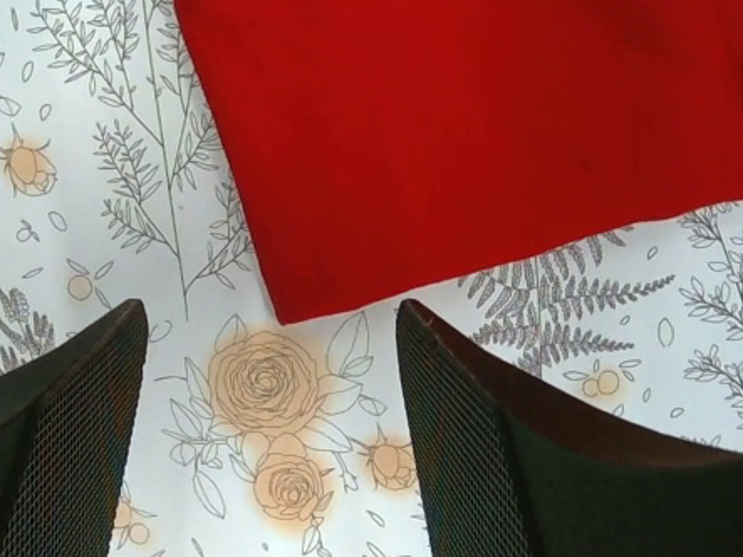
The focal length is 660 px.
To be in line with the red cloth located at (493, 42), the fingertips should slide 7cm to the right.
To be level with the red cloth located at (493, 42), the gripper must still advance 11cm.
